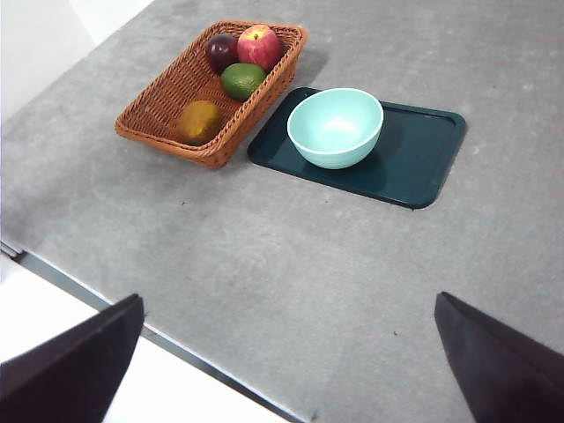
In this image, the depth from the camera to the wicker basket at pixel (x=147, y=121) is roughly 61.6 centimeters.
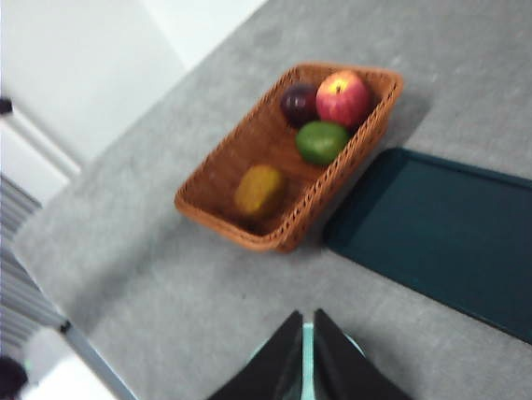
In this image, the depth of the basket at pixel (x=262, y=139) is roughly 59.3 centimeters.
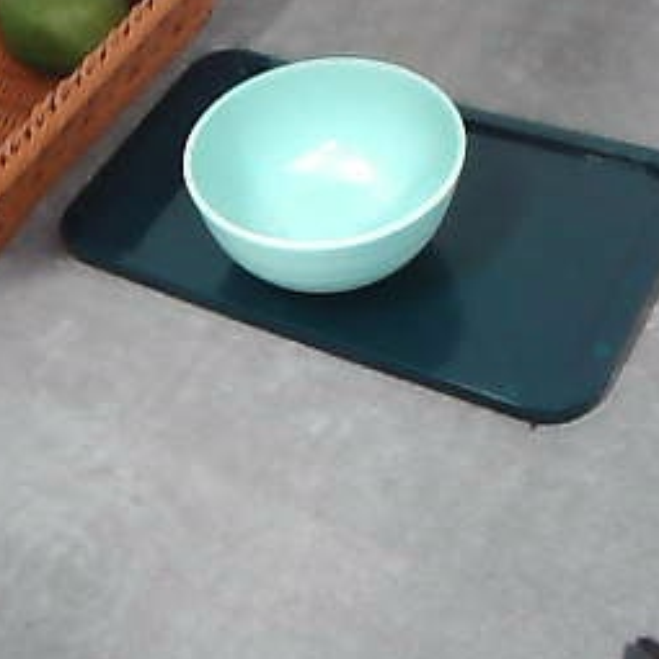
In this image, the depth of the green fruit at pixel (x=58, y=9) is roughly 59.1 centimeters.
